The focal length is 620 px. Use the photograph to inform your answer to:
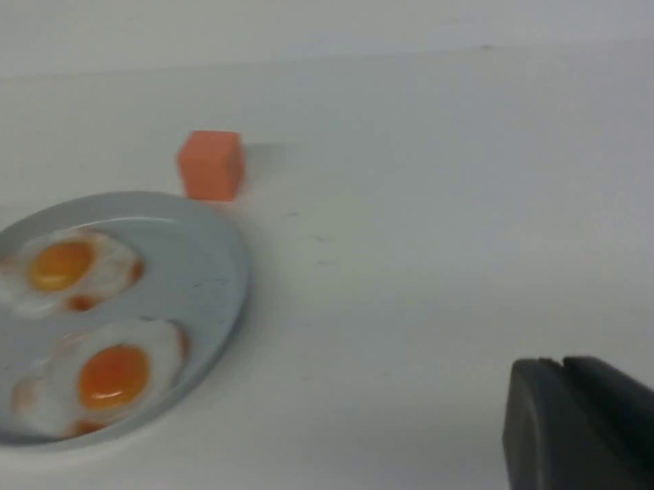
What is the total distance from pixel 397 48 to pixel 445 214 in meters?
0.23

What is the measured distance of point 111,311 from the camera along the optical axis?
14.22 inches

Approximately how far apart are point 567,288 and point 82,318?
278 millimetres

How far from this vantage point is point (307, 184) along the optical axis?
0.44 metres

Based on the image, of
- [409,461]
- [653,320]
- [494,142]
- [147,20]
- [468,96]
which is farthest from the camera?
[147,20]

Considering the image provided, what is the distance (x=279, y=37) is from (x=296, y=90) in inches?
2.43

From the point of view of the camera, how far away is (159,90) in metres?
0.55

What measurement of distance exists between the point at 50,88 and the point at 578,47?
1.561ft

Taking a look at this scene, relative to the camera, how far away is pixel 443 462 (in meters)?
0.28

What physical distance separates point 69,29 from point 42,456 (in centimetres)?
40.8

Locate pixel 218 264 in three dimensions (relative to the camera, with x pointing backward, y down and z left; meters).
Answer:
(-0.382, 0.012, 0.068)

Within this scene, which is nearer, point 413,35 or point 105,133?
point 105,133

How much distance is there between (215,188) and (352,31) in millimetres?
224

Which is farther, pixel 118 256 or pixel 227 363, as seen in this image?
pixel 118 256

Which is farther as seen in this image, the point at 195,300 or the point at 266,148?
the point at 266,148

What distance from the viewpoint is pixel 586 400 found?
0.09 meters

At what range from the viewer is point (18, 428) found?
12.13 inches

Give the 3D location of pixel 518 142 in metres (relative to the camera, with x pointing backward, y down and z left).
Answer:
(-0.457, -0.075, -0.140)

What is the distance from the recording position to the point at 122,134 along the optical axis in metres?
0.51

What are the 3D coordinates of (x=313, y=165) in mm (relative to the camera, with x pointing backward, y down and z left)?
(-457, -59, 10)

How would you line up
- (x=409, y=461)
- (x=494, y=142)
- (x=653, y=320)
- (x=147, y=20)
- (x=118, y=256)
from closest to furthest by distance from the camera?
(x=409, y=461)
(x=653, y=320)
(x=118, y=256)
(x=494, y=142)
(x=147, y=20)

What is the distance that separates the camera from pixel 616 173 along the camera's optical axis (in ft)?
1.38

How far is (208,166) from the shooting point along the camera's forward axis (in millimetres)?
413
